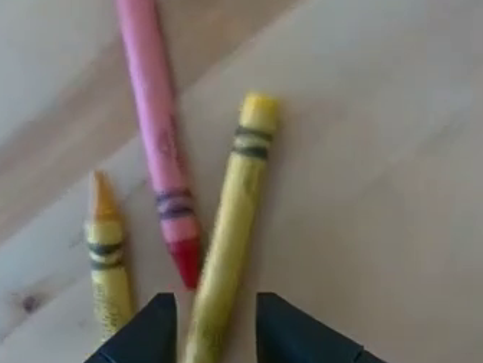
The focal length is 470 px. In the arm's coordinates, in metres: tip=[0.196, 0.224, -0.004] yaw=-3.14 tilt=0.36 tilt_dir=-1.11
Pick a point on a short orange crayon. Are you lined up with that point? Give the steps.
Short orange crayon: at (102, 254)
Spot straight below the gripper: (221, 313)
Gap right in the image ≈ -0.029 m
Gap up in the image ≈ 0.015 m
Image right, in the arm's axes = (cos(yaw), sin(yaw)) = (cos(-3.14), sin(-3.14)) = (-1.000, -0.002)
Image up, in the arm's axes = (-sin(yaw), cos(yaw)) = (0.002, -1.000)
Move = gap right · image right + gap up · image up = -0.029 · (-1.000, -0.002) + 0.015 · (0.002, -1.000) = (0.029, -0.015) m
Target = tip + move = (0.196, 0.224) + (0.029, -0.015) = (0.225, 0.209) m
Distance to move = √(0.029² + (-0.015)²) = 0.033 m
Lined up (within 0.02 m)? 0.033 ≥ 0.02, so no
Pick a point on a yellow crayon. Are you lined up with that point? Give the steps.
Yellow crayon: at (220, 267)
Spot straight below the gripper: (221, 313)
Gap right in the image ≈ 0.000 m
Gap up in the image ≈ 0.012 m
Image right, in the arm's axes = (cos(yaw), sin(yaw)) = (cos(-3.14), sin(-3.14)) = (-1.000, -0.002)
Image up, in the arm's axes = (-sin(yaw), cos(yaw)) = (0.002, -1.000)
Move = gap right · image right + gap up · image up = 0.000 · (-1.000, -0.002) + 0.012 · (0.002, -1.000) = (0.000, -0.012) m
Target = tip + move = (0.196, 0.224) + (0.000, -0.012) = (0.196, 0.212) m
Distance to move = √(0.000² + (-0.012)²) = 0.012 m
Lined up (within 0.02 m)? 0.012 < 0.02, so yes
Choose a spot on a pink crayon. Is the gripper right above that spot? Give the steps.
Pink crayon: at (155, 131)
Spot straight below the gripper: (221, 313)
Gap right in the image ≈ -0.015 m
Gap up in the image ≈ 0.044 m
Image right, in the arm's axes = (cos(yaw), sin(yaw)) = (cos(-3.14), sin(-3.14)) = (-1.000, -0.002)
Image up, in the arm's axes = (-sin(yaw), cos(yaw)) = (0.002, -1.000)
Move = gap right · image right + gap up · image up = -0.015 · (-1.000, -0.002) + 0.044 · (0.002, -1.000) = (0.015, -0.044) m
Target = tip + move = (0.196, 0.224) + (0.015, -0.044) = (0.211, 0.180) m
Distance to move = √(0.015² + (-0.044)²) = 0.046 m
Lined up (within 0.02 m)? 0.046 ≥ 0.02, so no
